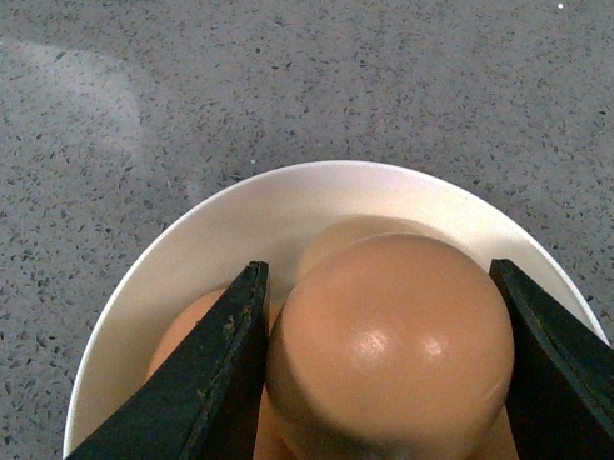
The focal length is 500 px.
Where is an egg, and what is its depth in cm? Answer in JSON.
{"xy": [392, 353], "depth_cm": 7.3}
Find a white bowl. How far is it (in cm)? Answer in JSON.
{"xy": [264, 219], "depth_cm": 13.9}
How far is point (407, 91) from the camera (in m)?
0.224
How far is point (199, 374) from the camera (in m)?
0.067
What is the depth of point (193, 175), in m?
0.195
